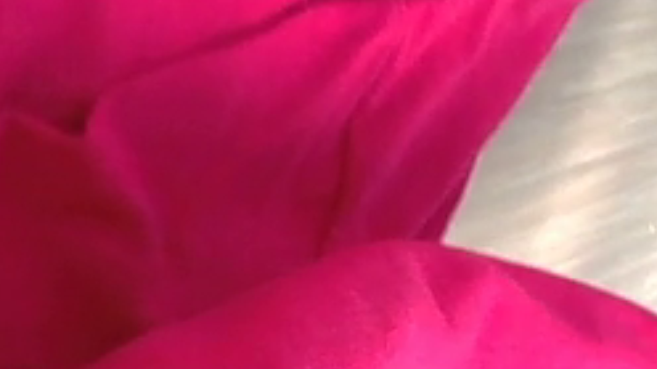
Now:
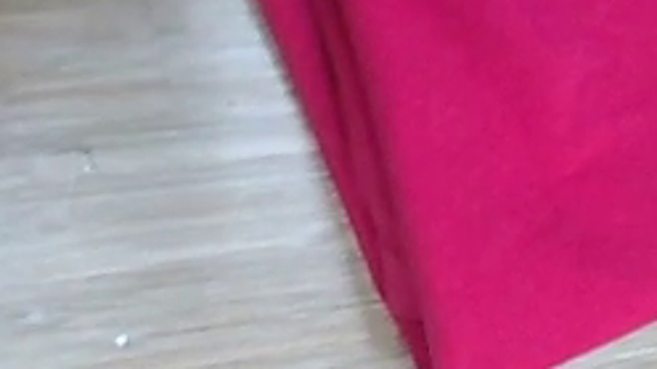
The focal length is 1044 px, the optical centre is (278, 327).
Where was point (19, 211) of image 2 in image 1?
out of view
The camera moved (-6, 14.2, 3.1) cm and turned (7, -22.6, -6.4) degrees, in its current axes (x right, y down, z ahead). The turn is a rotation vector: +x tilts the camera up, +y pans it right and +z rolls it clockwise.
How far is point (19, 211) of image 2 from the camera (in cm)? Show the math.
Same point in image 1: out of view, so can't triangulate
Depth by eye ≈ 21.5 cm
